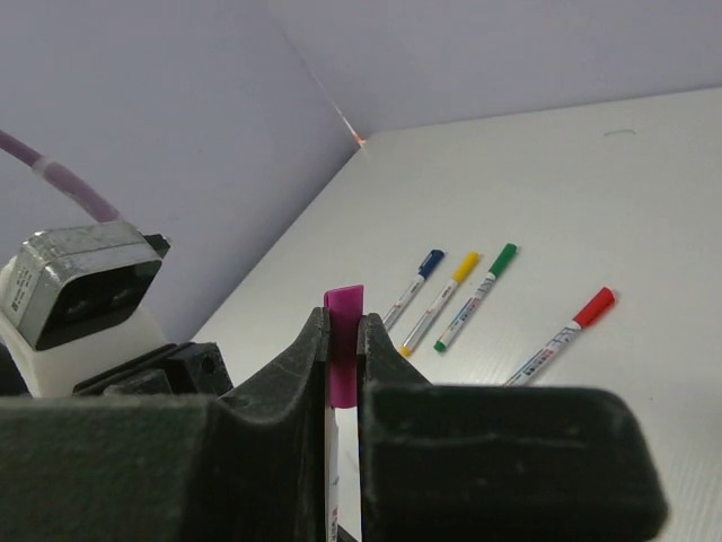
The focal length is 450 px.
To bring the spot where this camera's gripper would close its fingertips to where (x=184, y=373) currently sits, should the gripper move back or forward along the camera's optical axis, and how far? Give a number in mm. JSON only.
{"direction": "forward", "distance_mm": 35}

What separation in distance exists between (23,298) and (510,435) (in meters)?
0.174

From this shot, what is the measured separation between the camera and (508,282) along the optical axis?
17.72 inches

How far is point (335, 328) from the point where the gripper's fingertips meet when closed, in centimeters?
2.7

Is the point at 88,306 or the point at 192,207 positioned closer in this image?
the point at 88,306

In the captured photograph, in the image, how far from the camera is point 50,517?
2.8 cm

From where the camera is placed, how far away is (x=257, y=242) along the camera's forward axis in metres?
0.843

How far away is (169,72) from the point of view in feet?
2.313

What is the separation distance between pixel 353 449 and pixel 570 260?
430 millimetres

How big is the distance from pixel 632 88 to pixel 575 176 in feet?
0.472

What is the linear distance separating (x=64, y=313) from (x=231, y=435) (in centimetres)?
15.2

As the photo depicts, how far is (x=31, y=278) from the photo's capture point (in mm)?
146

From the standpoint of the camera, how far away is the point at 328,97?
2.953ft

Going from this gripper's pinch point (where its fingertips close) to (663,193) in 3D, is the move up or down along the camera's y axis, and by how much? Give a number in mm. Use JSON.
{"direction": "up", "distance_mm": 88}

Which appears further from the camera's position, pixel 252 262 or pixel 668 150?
pixel 252 262

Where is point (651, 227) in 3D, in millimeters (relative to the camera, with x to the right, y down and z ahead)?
(259, -37, 404)

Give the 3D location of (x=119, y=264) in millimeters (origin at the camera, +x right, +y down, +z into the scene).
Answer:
(-90, -1, 158)

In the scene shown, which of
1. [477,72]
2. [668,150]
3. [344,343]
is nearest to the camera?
[344,343]

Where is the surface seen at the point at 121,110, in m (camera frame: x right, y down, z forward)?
(-0.378, -0.240, 0.668)

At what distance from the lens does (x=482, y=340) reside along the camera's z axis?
42.0 centimetres

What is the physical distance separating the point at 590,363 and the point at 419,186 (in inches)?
15.25

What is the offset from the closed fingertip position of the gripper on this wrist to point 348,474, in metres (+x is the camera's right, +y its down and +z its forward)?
(0.000, 0.008, -0.096)

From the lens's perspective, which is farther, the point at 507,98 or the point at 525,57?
the point at 507,98

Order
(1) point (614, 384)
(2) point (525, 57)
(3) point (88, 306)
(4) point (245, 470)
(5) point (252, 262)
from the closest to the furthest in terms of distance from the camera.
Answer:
(4) point (245, 470) < (3) point (88, 306) < (1) point (614, 384) < (2) point (525, 57) < (5) point (252, 262)

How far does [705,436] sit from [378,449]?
1.115 ft

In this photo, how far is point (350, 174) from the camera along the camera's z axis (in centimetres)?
83.0

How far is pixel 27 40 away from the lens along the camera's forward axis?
58.8 centimetres
